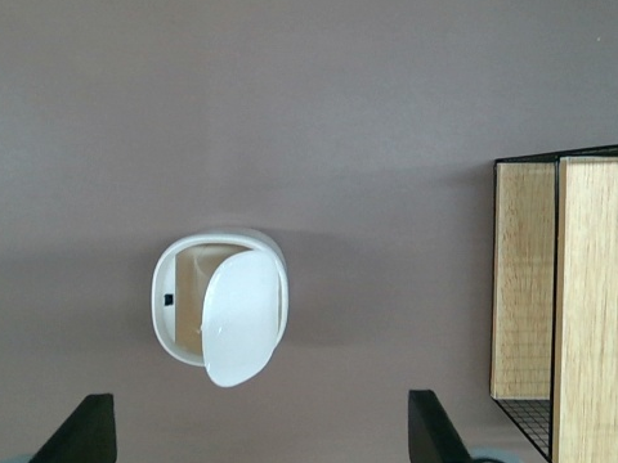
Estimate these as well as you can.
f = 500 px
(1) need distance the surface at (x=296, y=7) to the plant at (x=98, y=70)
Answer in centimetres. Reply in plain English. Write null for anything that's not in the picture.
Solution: null
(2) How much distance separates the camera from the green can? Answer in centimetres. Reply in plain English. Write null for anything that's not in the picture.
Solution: null
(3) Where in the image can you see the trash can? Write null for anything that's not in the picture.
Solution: (x=191, y=293)
